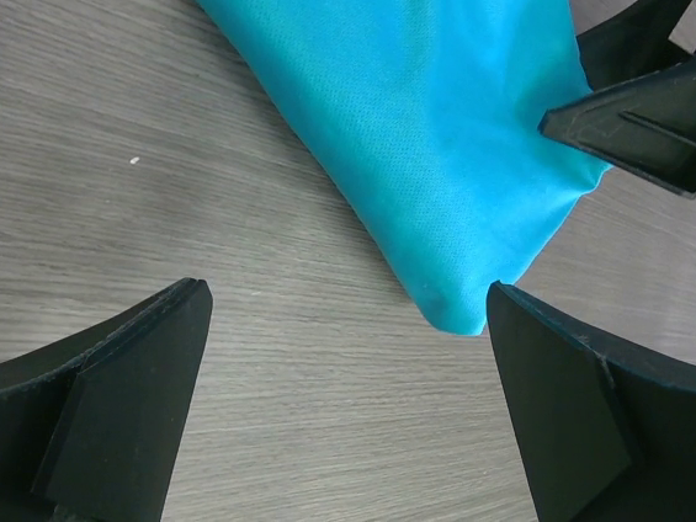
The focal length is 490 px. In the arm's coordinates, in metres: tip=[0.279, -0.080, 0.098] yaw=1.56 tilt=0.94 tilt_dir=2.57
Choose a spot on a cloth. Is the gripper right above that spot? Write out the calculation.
Cloth: at (413, 53)
Where the gripper would land: (236, 250)
Gap right in the picture ~ 0.060 m
Gap up in the picture ~ 0.085 m
Picture right, in the arm's axes = (cos(yaw), sin(yaw)) = (cos(1.56), sin(1.56)) = (0.011, 1.000)
Picture up, in the arm's axes = (-sin(yaw), cos(yaw)) = (-1.000, 0.011)
Move = gap right * picture right + gap up * picture up = 0.060 * (0.011, 1.000) + 0.085 * (-1.000, 0.011) = (-0.084, 0.061) m
Target = tip + move = (0.279, -0.080) + (-0.084, 0.061) = (0.195, -0.019) m
Distance to move = sqrt((-0.084)**2 + 0.061**2) = 0.104 m
Lined up (within 0.02 m)? 0.104 >= 0.02, so no
